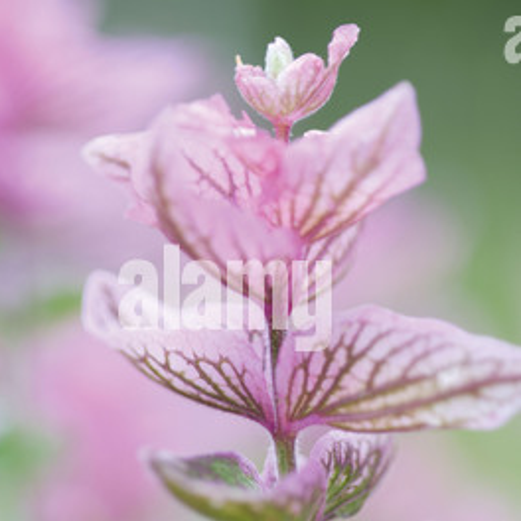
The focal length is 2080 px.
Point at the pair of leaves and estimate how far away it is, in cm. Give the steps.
Location: (287, 496)
Endpoints: (170, 492), (383, 474)
Size in the image = √((383 - 170)² + (492 - 474)²) = 214 px
Actual size ≈ 2.6 cm
Depth = focal length · actual size / size in the image = 2080 · 2.6 / 214 = 25.3 cm
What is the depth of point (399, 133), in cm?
25.4
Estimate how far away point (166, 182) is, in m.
0.26
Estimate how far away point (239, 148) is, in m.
0.26
